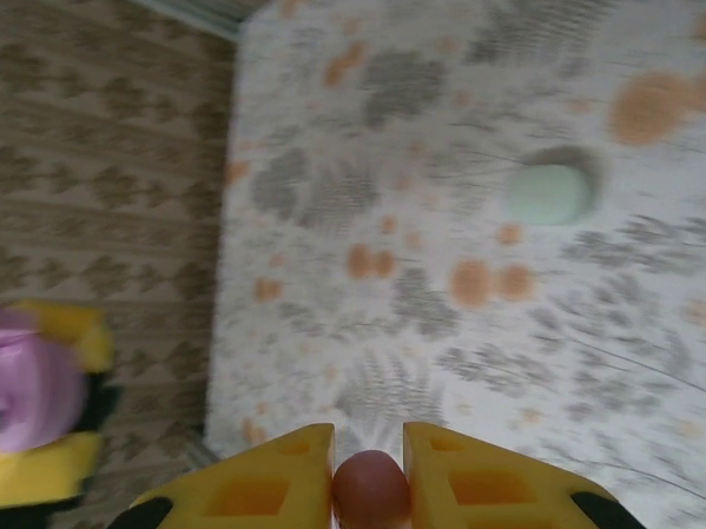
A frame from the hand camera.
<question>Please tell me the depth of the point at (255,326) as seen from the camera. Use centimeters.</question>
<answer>66.5 centimeters</answer>
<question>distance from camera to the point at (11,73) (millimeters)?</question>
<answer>645 millimeters</answer>
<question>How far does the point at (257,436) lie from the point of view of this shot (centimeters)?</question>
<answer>63.6 centimeters</answer>
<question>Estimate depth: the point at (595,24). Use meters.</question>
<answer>0.314 meters</answer>
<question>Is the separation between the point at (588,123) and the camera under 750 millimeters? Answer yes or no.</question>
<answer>yes</answer>
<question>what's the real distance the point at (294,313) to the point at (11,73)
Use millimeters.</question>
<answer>520 millimeters</answer>
